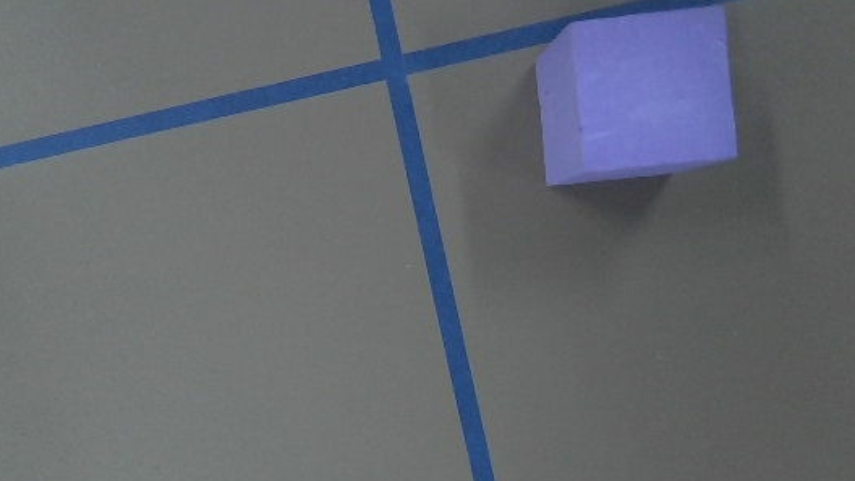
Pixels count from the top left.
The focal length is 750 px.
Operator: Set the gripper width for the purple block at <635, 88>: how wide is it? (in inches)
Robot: 3.0 in
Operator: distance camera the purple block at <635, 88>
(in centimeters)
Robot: 29.4 cm
